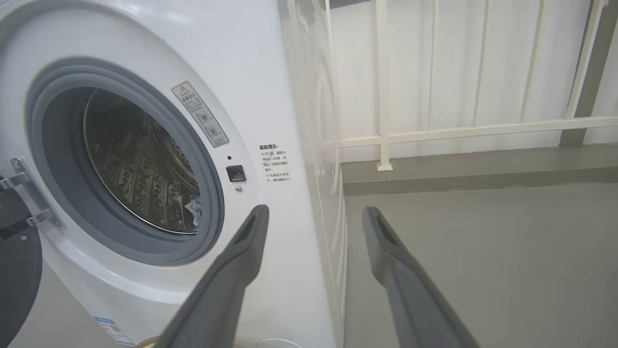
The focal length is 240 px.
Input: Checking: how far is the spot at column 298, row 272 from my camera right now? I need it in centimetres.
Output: Roughly 35.3 centimetres.
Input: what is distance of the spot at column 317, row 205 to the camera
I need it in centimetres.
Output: I'd estimate 32.0 centimetres.
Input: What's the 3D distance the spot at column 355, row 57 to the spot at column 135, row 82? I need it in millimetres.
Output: Close to 1040 millimetres.
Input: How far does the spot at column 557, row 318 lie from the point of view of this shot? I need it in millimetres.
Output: Looks like 505 millimetres.
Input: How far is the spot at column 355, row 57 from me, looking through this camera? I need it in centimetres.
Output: Around 108.6 centimetres.
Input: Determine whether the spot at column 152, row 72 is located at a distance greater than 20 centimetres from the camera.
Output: yes
